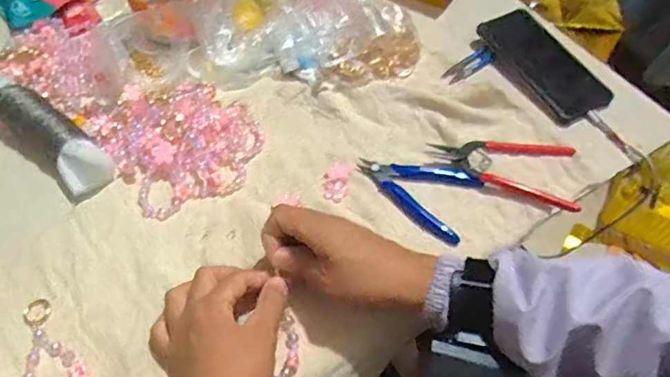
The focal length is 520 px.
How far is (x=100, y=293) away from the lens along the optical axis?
0.449 meters

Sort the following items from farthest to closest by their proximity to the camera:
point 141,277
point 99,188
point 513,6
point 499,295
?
point 513,6 > point 99,188 > point 141,277 > point 499,295

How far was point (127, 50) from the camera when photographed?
1.959ft

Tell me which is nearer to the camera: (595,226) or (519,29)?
(519,29)

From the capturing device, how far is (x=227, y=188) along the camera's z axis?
50.5 centimetres

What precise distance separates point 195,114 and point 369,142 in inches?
7.12

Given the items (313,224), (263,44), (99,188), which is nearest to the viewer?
(313,224)

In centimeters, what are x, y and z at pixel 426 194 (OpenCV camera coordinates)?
(8.9, 0.6, 50.0)

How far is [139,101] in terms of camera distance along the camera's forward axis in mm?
541

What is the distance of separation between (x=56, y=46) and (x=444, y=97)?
457 millimetres

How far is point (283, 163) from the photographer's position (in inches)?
20.56

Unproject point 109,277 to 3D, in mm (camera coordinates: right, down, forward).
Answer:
(-199, 79, 457)

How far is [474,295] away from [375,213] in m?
0.153

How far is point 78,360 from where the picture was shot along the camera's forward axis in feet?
1.360

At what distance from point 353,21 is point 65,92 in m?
0.332

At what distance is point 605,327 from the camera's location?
32.5 centimetres

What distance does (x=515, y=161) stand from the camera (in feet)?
1.714

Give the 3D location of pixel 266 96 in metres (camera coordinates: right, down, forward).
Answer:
(-0.075, -0.102, 0.573)

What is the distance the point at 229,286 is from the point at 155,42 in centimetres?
34.0

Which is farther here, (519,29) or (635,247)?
(635,247)

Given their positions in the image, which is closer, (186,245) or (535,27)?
(186,245)

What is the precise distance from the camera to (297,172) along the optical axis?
517 millimetres

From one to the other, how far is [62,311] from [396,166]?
0.330 m
